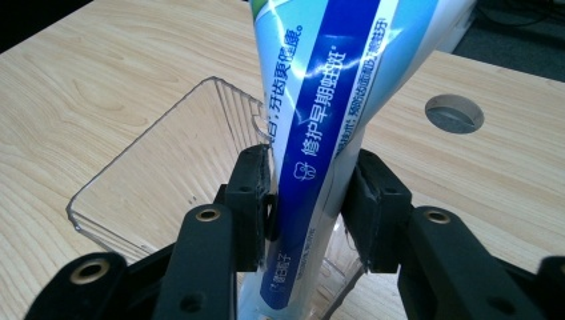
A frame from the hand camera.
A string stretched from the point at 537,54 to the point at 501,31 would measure 190 mm.
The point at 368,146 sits 252 mm from the camera.
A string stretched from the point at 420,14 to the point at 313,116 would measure 31 mm.
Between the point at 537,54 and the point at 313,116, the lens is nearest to the point at 313,116.
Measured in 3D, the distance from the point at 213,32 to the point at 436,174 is 311 mm.
